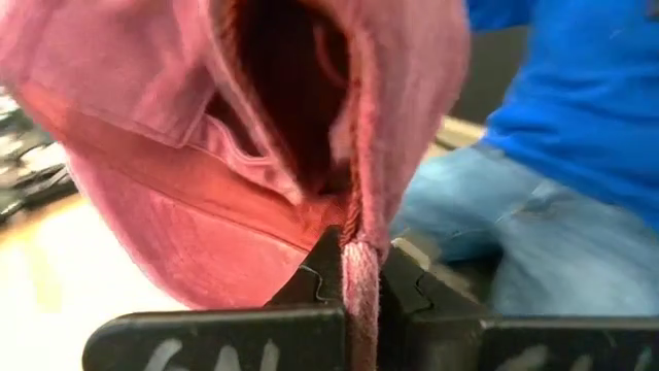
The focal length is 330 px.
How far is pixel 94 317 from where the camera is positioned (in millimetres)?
347

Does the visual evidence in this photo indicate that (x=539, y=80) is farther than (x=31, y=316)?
Yes

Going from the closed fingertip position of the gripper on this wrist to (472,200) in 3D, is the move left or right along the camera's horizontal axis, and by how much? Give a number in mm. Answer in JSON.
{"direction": "right", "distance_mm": 241}

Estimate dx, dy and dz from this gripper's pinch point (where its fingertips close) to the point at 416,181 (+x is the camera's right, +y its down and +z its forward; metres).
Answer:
(0.152, -0.032, 0.530)

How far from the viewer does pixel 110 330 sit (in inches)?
1.35

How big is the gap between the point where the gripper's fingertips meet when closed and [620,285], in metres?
0.544

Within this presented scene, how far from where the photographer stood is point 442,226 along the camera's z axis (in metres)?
0.599

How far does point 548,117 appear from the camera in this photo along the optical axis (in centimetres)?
58.9

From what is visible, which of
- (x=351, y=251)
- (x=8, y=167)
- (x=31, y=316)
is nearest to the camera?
(x=351, y=251)

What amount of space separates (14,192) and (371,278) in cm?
61.0

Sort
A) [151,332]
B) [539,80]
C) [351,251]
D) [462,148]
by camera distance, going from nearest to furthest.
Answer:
[151,332] < [351,251] < [539,80] < [462,148]

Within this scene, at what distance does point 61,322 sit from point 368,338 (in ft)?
1.359

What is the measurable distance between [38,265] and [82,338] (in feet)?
0.466

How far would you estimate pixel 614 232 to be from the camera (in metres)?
0.516

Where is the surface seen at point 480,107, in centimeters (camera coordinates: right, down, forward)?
(94.2, -51.3, 210.8)

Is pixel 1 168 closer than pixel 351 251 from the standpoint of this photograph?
No

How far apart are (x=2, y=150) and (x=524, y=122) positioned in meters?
0.918

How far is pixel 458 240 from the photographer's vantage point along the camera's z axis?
1.959 feet

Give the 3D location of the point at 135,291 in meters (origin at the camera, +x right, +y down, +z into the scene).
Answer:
(-0.221, 0.115, 0.372)

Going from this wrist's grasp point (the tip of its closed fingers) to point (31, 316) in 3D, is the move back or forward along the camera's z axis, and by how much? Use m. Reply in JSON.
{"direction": "forward", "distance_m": 0.239}

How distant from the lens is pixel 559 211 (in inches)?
21.53

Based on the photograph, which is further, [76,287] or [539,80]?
[539,80]

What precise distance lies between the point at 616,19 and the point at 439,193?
372mm

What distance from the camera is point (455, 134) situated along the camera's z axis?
7.409 feet

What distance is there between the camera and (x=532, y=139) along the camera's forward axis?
603 mm

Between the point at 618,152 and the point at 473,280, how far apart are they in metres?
0.309

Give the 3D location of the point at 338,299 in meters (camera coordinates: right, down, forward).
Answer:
(0.001, 0.021, 0.063)
